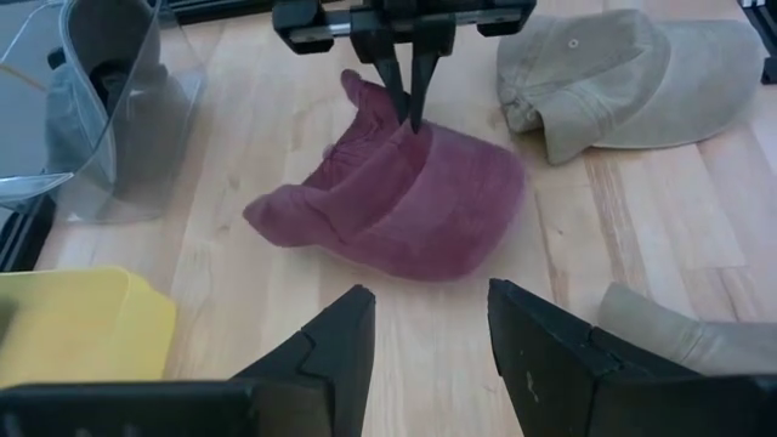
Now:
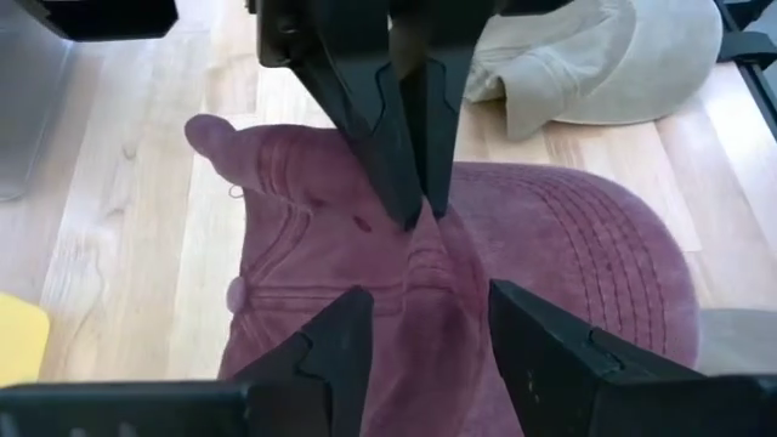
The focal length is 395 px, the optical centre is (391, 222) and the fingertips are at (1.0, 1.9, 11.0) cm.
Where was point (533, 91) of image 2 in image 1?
[568, 121]
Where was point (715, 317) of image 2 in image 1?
[755, 329]
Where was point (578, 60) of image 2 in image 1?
[611, 91]
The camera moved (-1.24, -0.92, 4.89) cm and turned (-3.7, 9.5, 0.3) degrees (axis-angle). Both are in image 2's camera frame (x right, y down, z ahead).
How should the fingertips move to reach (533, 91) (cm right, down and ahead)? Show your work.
Match in image 1: (568, 121)
Lens distortion: small
With the camera's turn undone = (568, 121) rotated by (3.7, -9.5, -0.3) degrees = (496, 99)
Disparity in x = 496 - 533 = -37 px
Pixels from centre = 496 - 391 = 105 px
Depth = (focal length * move right - pixels from centre * move ahead) / disparity = (395 * (-1.24) - 105 * 4.89) / (-37) = (-489.8 - 513.45) / (-37) = -1003.25 / (-37) = 27.1 cm
Right of the camera = (x - centre x) * depth / focal length = (533 - 391) * 27.1 / 395 = 9.7 cm
Down from the camera = (y - centre y) * depth / focal length = (91 - 222) * 27.1 / 395 = -9.0 cm
Offset = (right, down, depth) - fingertips = (9.7, -9.0, 27.1) - (1.0, 1.9, 11.0) = (8.7, -10.9, 16.1) cm
Between the fingers? no
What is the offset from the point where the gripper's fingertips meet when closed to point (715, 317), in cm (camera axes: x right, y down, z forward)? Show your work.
Match in image 1: (755, 329)
Lens distortion: small
With the camera's turn undone = (755, 329) rotated by (3.7, -9.5, -0.3) degrees = (646, 289)
Disparity in x = 646 - 715 = -69 px
Pixels from centre = 646 - 391 = 255 px
Depth = (focal length * move right - pixels from centre * move ahead) / disparity = (395 * (-1.24) - 255 * 4.89) / (-69) = (-489.8 - 1246.95) / (-69) = -1736.75 / (-69) = 25.2 cm
Right of the camera: about 21.0 cm
Down from the camera: about 6.1 cm
Offset = (right, down, depth) - fingertips = (21.0, 6.1, 25.2) - (1.0, 1.9, 11.0) = (20.0, 4.2, 14.2) cm
Between the fingers? no
